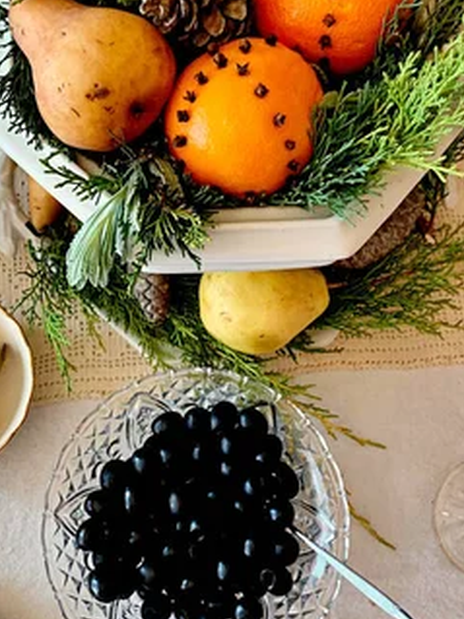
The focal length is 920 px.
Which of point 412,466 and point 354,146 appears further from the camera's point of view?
point 412,466

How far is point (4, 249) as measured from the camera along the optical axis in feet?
2.37

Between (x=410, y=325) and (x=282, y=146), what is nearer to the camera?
(x=282, y=146)

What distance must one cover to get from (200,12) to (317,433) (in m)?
0.30

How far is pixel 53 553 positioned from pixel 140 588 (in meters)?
0.07

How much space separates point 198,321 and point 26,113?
0.67ft

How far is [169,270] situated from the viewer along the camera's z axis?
53 cm

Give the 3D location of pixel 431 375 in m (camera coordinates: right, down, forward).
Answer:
(0.15, 0.05, 0.72)

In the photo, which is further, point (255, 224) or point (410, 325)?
point (410, 325)

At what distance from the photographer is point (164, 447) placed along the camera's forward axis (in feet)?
1.95

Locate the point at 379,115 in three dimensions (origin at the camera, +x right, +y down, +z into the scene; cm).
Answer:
(8, -10, 48)

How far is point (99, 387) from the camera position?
714 mm

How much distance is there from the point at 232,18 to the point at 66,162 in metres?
0.12

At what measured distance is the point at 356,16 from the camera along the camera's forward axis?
0.49 metres

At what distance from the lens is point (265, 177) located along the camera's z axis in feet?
1.63

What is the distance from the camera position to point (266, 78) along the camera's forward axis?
0.47 metres

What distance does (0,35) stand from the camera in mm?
545

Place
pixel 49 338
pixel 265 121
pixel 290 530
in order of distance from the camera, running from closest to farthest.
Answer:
pixel 265 121, pixel 290 530, pixel 49 338

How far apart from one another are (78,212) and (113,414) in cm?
19

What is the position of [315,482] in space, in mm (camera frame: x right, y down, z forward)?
(56, 114, 629)

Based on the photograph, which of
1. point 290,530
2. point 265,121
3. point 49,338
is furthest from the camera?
point 49,338

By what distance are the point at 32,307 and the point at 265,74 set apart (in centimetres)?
32

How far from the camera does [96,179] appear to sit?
0.49 meters
